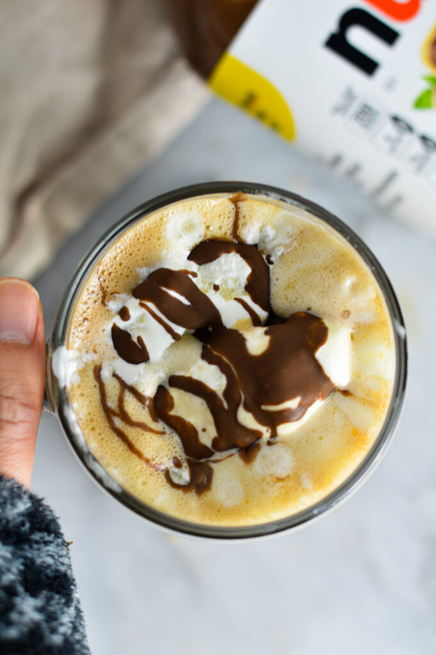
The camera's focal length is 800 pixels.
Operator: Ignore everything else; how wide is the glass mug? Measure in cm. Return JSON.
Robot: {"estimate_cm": 8.5}
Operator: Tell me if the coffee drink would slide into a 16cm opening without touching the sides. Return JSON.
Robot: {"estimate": true}
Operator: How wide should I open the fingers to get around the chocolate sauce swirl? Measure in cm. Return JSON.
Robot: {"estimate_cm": 5.2}
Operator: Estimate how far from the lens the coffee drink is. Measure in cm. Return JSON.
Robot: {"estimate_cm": 18.1}
